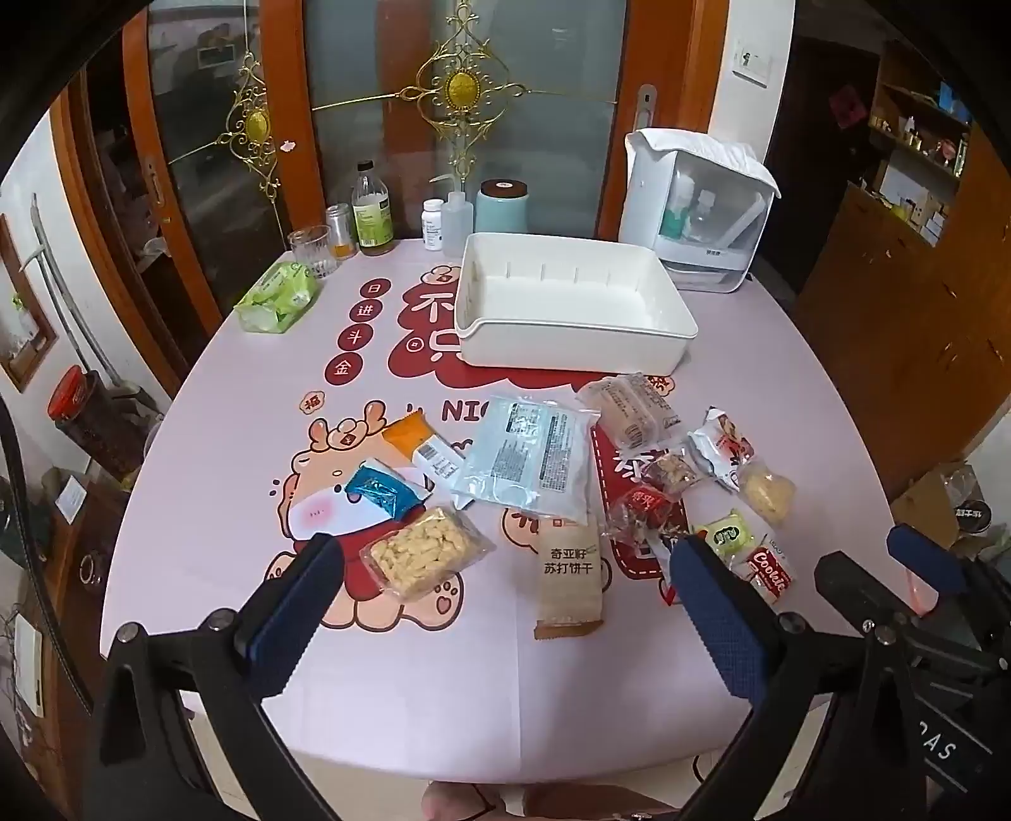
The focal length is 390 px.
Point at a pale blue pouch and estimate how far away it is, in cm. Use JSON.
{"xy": [531, 458], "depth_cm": 39.3}
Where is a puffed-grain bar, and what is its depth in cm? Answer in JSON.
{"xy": [424, 555], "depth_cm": 32.6}
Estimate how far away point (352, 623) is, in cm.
31.0
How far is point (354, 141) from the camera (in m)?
0.581
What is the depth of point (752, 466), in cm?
40.2
